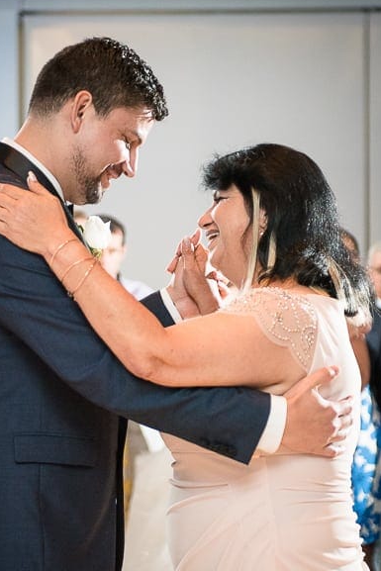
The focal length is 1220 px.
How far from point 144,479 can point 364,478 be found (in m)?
0.83

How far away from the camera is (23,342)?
6.58 ft

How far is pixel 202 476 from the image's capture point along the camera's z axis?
7.20 feet

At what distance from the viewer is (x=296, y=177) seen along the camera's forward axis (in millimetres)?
2207

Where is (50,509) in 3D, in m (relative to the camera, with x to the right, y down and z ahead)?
(-0.23, 0.36, 1.97)

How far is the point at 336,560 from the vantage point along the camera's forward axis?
211 cm

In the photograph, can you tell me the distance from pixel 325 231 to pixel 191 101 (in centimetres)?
392

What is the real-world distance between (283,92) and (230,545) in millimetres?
4188

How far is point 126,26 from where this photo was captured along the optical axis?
5996mm

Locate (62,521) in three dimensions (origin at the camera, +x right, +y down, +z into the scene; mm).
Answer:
(-209, 386, 1979)

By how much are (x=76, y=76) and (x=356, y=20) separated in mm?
4072

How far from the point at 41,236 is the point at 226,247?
416 millimetres

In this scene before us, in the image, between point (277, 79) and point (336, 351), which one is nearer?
point (336, 351)

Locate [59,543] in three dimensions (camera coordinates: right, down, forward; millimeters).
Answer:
(-214, 423, 1975)

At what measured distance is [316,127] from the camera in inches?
237

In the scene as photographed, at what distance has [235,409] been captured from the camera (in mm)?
2001

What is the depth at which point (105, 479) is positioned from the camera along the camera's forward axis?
2073 millimetres

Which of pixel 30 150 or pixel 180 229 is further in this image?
pixel 180 229

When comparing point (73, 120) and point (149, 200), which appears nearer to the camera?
point (73, 120)

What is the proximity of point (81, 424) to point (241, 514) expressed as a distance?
0.34 metres

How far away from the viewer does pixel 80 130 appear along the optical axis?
2134 millimetres
